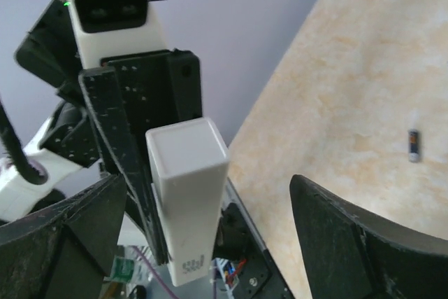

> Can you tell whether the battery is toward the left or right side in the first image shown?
right
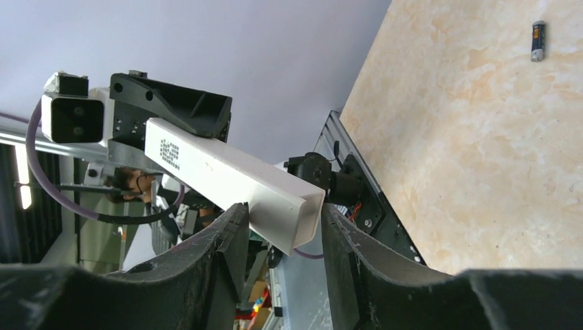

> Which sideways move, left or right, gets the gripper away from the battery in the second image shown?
left
